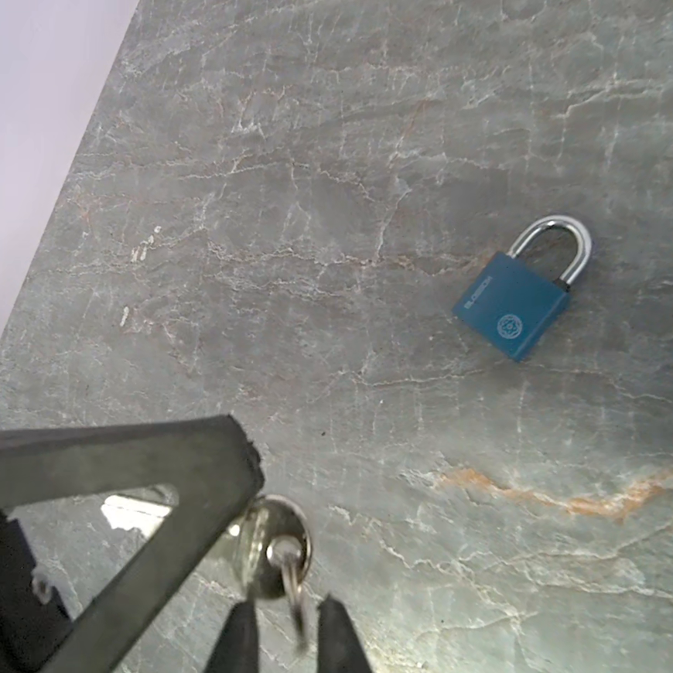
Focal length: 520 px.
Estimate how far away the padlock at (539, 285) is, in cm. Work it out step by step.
Actual size ≈ 3.6 cm
Opposite edges: (497, 254), (566, 306)
Apparent size = √((566 − 497)² + (306 − 254)²) = 86 px
Depth = focal length × actual size ÷ apparent size = 520 × 3.6 ÷ 86 = 21.8 cm
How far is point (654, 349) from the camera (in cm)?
21.1
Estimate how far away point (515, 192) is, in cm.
25.8
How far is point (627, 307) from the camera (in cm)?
22.0
